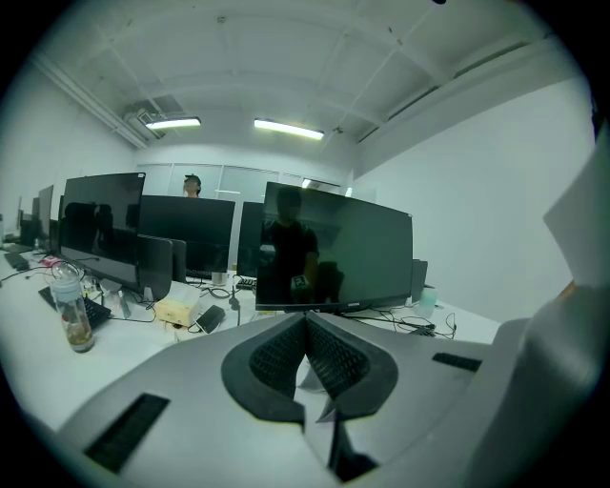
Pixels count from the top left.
Depth reading at the spot at pixel <405, 221>? Tell me briefly.
Answer: It's 56.2 centimetres away.
How far would I have to move to get from the spot at pixel <182, 265> to the spot at pixel <321, 220> in a straight line? Tell me briefly.
Answer: roughly 56.9 centimetres
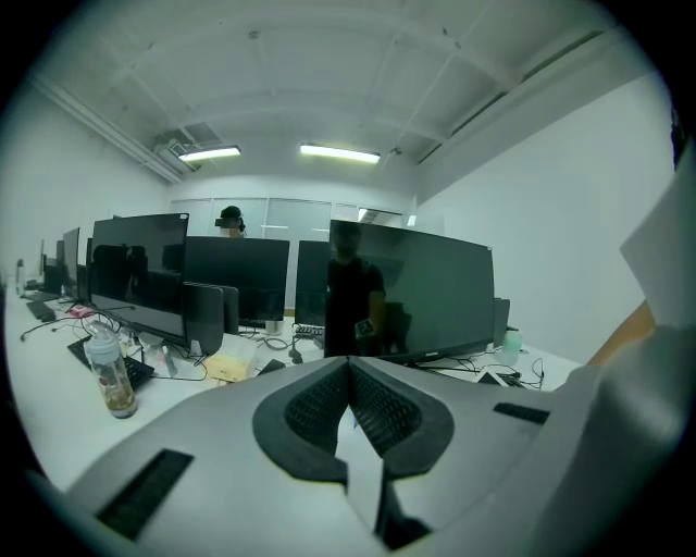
Depth reading at the spot at pixel <245, 137>? Tell me briefly.
Answer: It's 248.0 centimetres away.
How far would I have to move to get from the spot at pixel <245, 137> to the spot at pixel <227, 151> in a straight line? Tell me briefly.
Answer: roughly 101.8 centimetres
